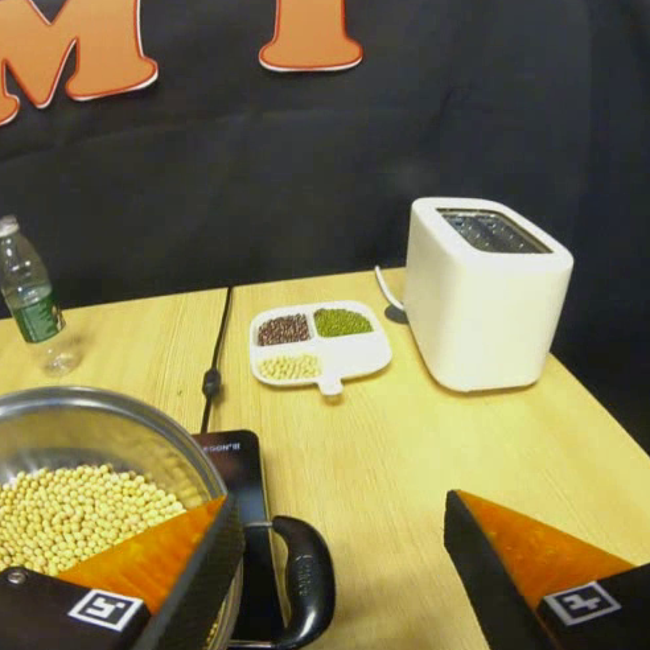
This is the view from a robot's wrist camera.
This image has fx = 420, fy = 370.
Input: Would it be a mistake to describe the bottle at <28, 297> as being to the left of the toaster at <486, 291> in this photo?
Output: No.
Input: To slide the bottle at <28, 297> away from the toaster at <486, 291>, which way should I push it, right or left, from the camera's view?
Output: Left.
